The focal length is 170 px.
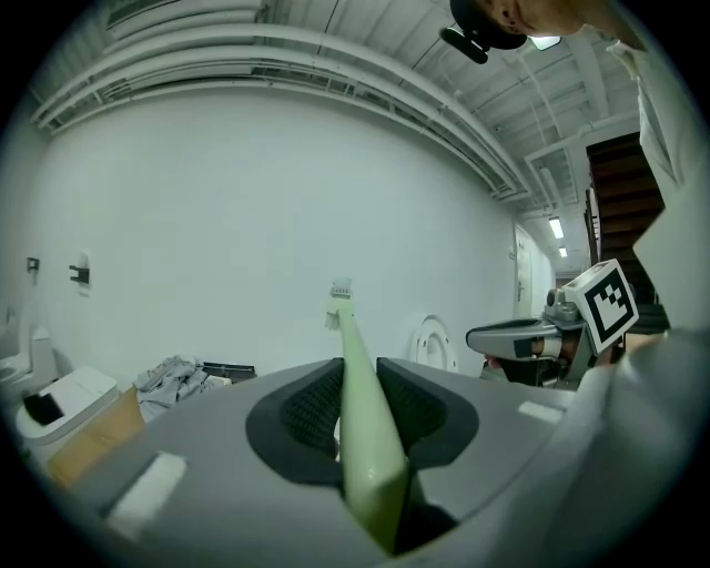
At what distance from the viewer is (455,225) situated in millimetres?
1360

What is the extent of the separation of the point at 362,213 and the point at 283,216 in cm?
46.1

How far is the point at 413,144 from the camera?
1.19 m

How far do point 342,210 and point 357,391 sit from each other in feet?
3.19

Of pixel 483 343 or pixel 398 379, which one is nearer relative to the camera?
pixel 398 379

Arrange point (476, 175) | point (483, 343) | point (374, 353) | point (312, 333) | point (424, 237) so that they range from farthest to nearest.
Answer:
point (476, 175)
point (424, 237)
point (374, 353)
point (312, 333)
point (483, 343)

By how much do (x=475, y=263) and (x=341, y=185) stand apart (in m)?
1.45

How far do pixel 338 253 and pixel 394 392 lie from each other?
0.87 m

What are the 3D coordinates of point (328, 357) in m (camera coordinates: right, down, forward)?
(-0.160, 0.438, 0.893)

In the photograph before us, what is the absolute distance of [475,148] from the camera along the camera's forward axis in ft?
3.64

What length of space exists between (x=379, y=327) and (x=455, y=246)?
99.2 centimetres

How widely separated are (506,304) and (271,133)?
9.917 ft

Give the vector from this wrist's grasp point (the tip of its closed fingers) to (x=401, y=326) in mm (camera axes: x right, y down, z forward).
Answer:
(287, 259, 979)

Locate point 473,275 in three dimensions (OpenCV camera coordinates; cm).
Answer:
(113.7, -4.8, 145.6)

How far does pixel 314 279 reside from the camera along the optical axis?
2.858 feet

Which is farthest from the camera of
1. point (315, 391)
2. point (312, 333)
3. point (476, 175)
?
point (476, 175)

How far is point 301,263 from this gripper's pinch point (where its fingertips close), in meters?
0.81

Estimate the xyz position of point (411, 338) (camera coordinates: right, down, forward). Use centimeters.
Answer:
(38.1, 41.5, 112.3)

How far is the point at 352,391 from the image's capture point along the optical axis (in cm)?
9.5

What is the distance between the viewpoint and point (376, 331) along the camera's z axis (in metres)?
1.01

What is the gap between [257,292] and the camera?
2.488 ft

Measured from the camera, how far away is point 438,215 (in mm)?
1268

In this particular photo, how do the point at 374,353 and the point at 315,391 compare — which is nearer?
the point at 315,391

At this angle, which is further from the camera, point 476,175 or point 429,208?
point 476,175

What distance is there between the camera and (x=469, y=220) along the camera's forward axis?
1471 mm

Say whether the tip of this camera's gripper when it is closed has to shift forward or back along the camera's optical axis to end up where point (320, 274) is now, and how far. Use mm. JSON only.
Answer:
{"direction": "forward", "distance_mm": 774}

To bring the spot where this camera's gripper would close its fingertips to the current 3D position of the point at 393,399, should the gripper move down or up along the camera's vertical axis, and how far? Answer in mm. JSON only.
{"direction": "down", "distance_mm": 20}
